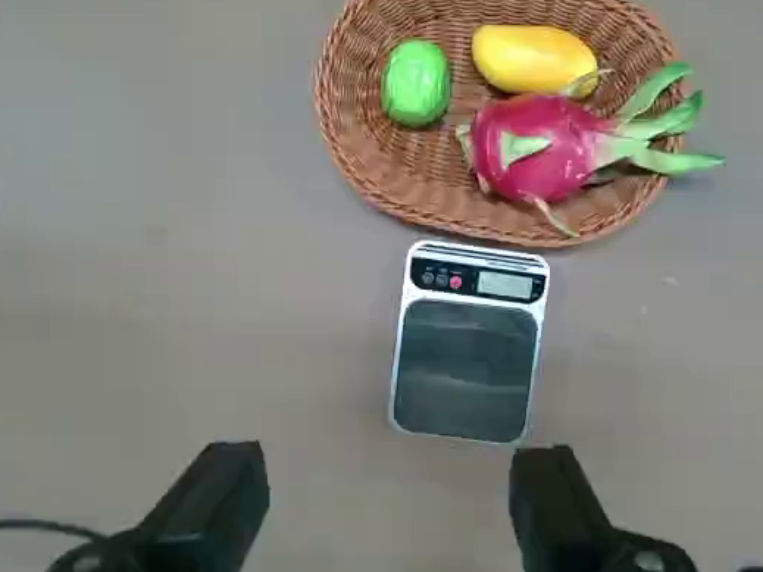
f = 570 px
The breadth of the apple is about 64 mm.
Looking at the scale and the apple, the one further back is the scale.
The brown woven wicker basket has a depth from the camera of 567 mm.
